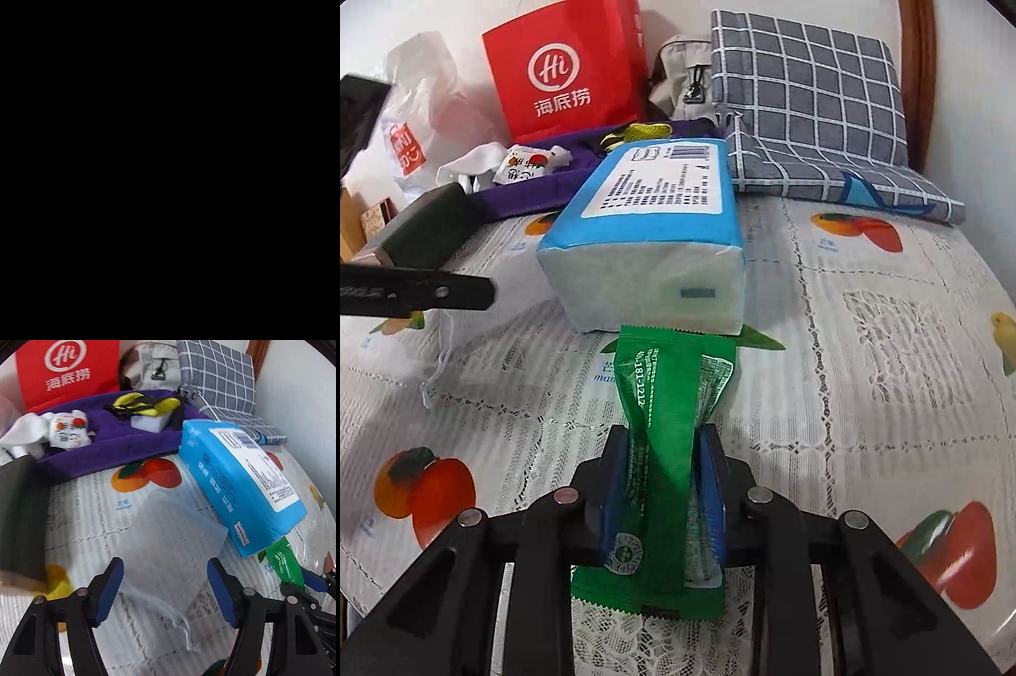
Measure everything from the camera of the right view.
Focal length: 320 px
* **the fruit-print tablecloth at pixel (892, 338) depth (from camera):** 148 mm
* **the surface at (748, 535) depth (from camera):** 66 mm
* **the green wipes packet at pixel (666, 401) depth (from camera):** 120 mm
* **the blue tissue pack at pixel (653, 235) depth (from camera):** 120 mm
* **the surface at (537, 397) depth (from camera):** 140 mm
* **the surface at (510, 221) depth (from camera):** 277 mm
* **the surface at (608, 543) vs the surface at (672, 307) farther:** the surface at (672, 307)
